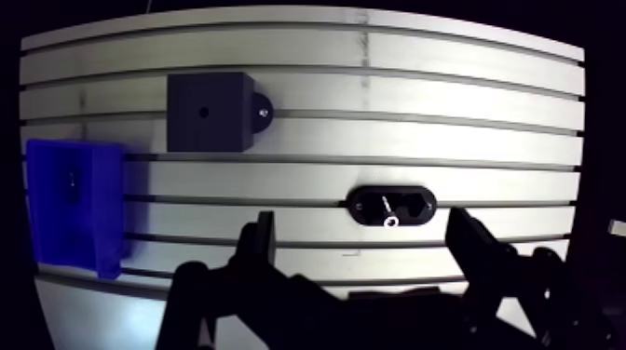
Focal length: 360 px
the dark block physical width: 2.9 inches
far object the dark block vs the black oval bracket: The black oval bracket
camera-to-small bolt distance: 15.4 inches
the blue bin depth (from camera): 13.4 inches
